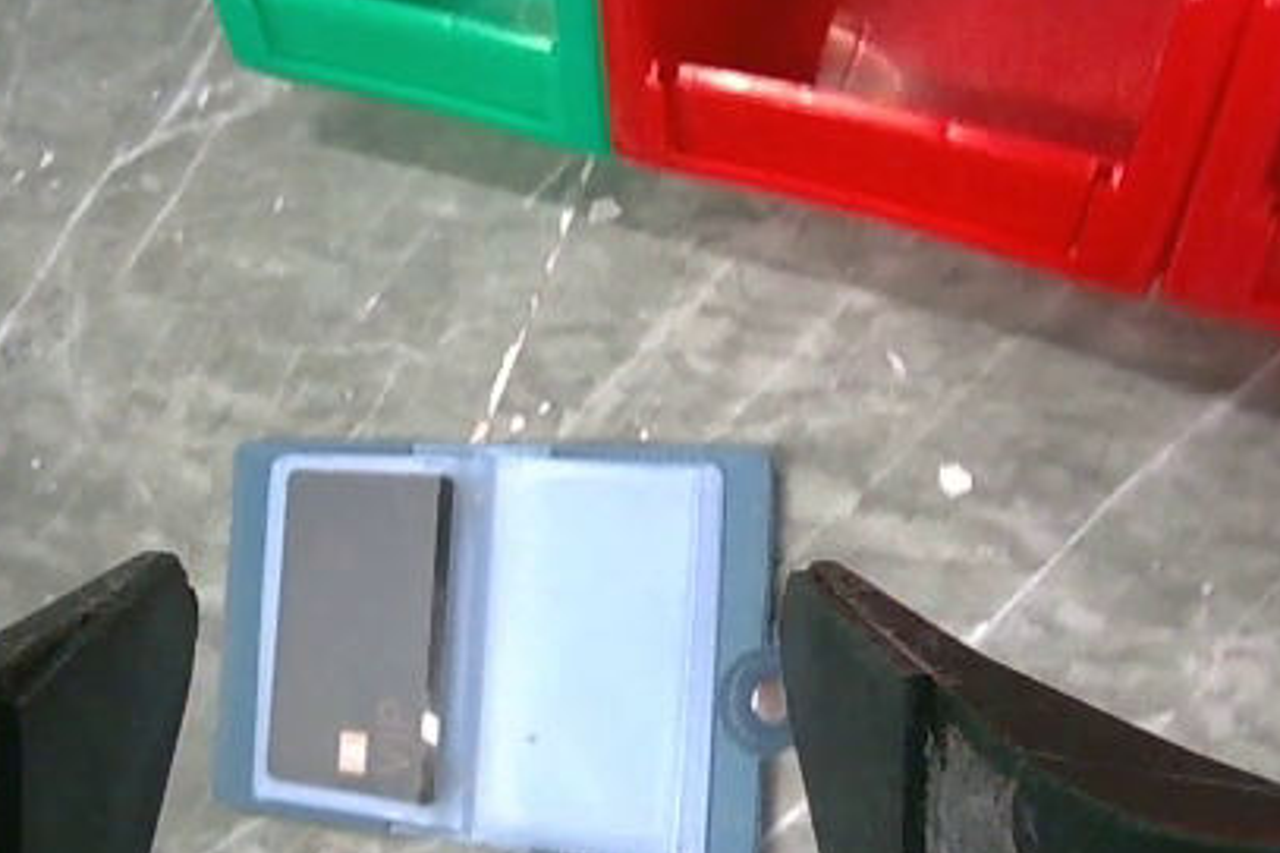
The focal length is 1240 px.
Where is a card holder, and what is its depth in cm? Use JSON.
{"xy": [589, 609], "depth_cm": 31.0}
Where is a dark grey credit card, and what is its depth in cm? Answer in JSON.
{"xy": [360, 631], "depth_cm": 33.3}
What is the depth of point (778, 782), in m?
0.290
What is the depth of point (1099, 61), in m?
0.274
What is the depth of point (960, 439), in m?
0.281
